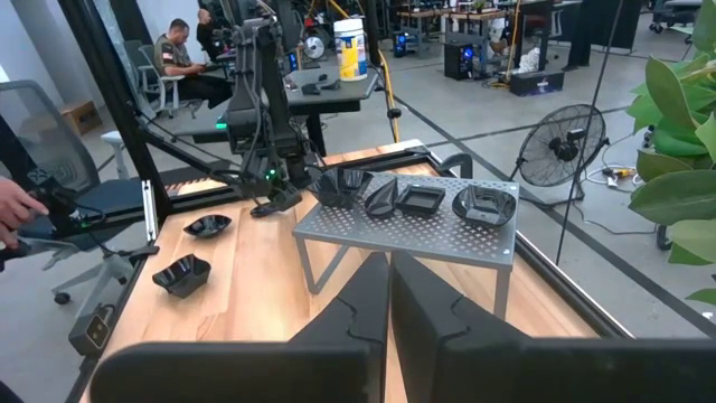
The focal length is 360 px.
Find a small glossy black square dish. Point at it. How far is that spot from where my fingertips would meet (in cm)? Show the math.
Where the fingertips would meet: pixel (390, 265), depth ≈ 10.9 cm
Small glossy black square dish: pixel (418, 202), depth ≈ 55.2 cm
Ahead = object depth - fingertip depth = 55.2 - 10.9 = 44.3 cm
Right of the fingertips ≈ 8.6 cm
Down from the fingertips ≈ -2.1 cm
Distance = √(ahead² + right² + down²) = √(44.3² + 8.6² + (-2.1)²) = 45.2 cm
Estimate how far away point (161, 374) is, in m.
0.034
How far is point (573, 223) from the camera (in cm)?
205.1
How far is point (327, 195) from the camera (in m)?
0.592
